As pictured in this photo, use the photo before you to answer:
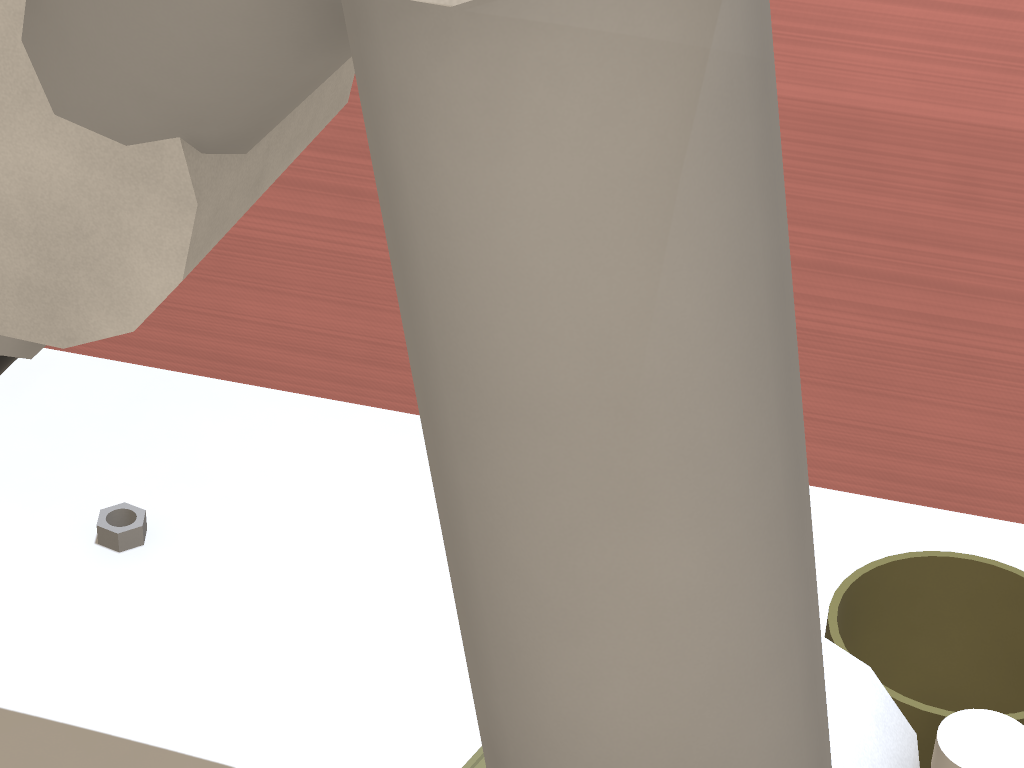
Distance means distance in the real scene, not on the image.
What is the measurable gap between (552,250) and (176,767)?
44.0 cm

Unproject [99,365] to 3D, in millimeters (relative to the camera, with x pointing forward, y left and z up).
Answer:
(984, 198, 9)

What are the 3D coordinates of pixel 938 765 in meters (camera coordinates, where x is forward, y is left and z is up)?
(0.617, -0.129, -0.115)

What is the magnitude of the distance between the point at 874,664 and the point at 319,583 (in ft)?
0.781

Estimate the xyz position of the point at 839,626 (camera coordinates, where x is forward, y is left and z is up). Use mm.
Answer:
(708, -113, -84)

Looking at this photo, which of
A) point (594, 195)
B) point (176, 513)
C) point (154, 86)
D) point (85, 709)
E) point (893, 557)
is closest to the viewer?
point (594, 195)

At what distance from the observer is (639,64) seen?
0.354 m

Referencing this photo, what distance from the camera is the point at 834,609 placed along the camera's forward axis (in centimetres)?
69.2

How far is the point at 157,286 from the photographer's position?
51.4cm

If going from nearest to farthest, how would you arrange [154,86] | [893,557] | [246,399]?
1. [154,86]
2. [893,557]
3. [246,399]

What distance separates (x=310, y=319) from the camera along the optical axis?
1.119 m

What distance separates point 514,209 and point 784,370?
2.90 inches

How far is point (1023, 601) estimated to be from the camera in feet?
2.345

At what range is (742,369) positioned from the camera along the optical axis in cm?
39.3

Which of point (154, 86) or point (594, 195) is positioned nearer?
point (594, 195)

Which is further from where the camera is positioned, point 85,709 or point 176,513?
point 176,513

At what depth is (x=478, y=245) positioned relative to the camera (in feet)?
1.226

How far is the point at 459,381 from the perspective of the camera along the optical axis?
0.395 meters

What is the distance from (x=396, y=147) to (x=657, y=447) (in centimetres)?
7.5

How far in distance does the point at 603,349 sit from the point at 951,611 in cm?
39.0

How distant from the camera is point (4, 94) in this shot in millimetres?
498

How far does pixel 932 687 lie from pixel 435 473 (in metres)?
0.381

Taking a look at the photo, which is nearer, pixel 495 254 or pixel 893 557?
pixel 495 254
